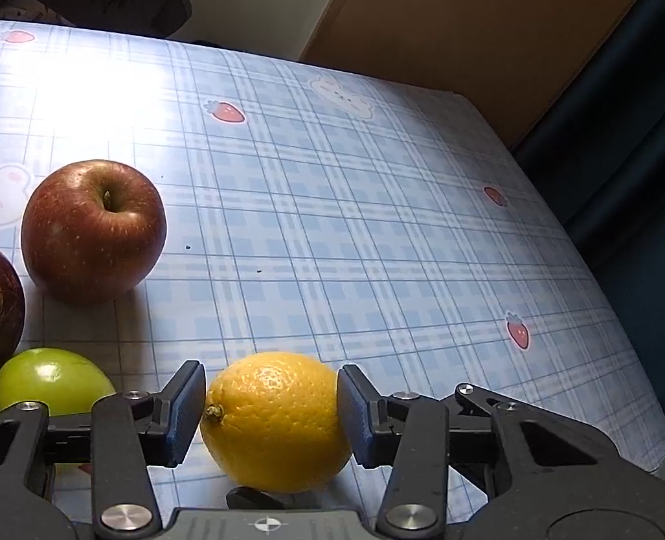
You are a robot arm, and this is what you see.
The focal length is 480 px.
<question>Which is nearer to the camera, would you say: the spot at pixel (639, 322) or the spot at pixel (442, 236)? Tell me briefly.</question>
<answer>The spot at pixel (442, 236) is closest.</answer>
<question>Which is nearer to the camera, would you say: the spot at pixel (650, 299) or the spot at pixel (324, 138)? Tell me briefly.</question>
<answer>The spot at pixel (324, 138) is closest.</answer>
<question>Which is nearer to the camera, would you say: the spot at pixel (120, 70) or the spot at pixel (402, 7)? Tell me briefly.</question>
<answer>The spot at pixel (120, 70) is closest.</answer>
